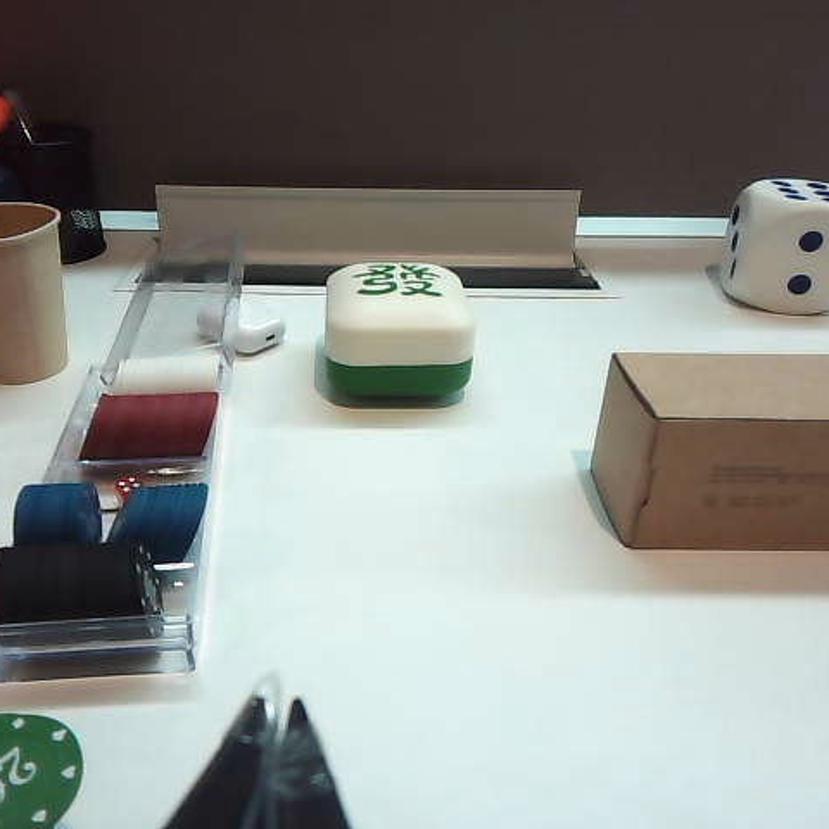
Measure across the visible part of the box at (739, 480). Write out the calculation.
Real size ≈ 8.9 cm
Endpoints: (739, 354), (739, 548)
Size in the image = 548 - 354 = 194 px
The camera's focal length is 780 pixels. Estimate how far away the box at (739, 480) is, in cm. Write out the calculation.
Distance = focal length * real size / size in the image = 780 * 8.9 / 194 = 35.8 cm
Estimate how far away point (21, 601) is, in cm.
27.4
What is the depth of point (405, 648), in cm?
30.0
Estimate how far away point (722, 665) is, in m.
0.294
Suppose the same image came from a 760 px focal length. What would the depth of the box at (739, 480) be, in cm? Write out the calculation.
Distance = focal length * real size / size in the image = 760 * 8.9 / 194 = 34.9 cm
